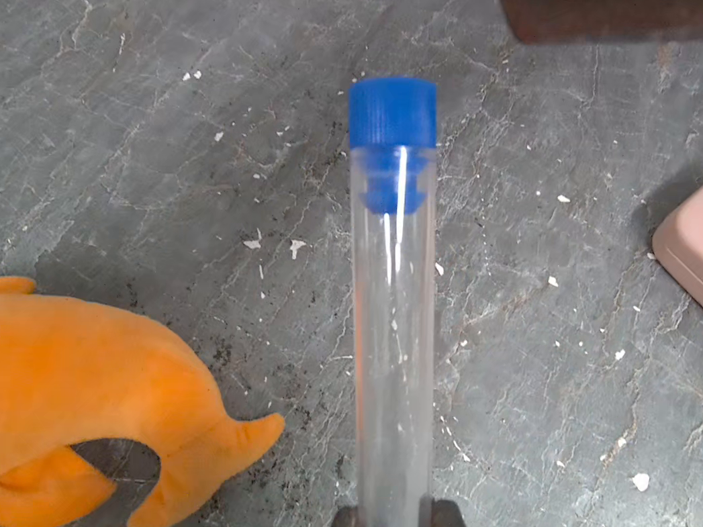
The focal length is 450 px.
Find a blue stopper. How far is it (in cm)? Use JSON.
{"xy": [391, 103], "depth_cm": 7.6}
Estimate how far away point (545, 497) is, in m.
0.206
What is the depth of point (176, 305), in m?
0.240
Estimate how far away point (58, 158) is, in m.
0.275
